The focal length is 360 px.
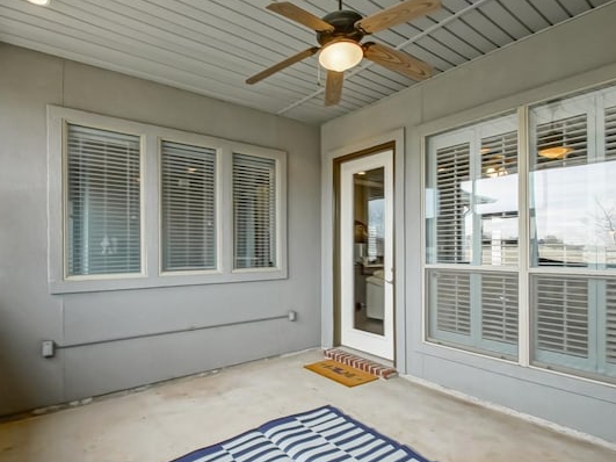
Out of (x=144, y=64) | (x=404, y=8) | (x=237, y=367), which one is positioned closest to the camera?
(x=404, y=8)

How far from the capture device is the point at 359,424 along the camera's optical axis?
2.81m

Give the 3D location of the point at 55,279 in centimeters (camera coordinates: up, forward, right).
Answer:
(-41, 300, -217)

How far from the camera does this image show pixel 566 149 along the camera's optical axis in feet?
9.53

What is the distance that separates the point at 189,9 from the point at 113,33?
720mm

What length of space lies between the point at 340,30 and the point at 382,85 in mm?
2000

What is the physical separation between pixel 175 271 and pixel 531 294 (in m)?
3.26

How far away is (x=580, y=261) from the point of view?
281 centimetres

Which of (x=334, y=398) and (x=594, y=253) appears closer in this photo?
(x=594, y=253)

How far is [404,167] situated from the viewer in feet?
13.0

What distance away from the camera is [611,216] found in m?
2.69

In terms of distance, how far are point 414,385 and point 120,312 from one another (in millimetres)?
2934

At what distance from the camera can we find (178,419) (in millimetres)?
2834

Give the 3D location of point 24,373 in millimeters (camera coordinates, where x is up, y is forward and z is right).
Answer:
(-1169, 2852, -2327)

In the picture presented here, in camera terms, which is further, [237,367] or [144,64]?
[237,367]

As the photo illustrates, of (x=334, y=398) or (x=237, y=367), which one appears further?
(x=237, y=367)

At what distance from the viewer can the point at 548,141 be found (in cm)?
300

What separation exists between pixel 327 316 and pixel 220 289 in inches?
61.7

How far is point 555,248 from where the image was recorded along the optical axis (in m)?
2.94

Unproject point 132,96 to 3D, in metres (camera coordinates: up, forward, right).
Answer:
(1.31, 3.49, -1.72)

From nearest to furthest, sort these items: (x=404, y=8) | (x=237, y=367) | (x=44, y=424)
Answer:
(x=404, y=8) → (x=44, y=424) → (x=237, y=367)

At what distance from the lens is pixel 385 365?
409cm

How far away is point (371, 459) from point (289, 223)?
2869 mm
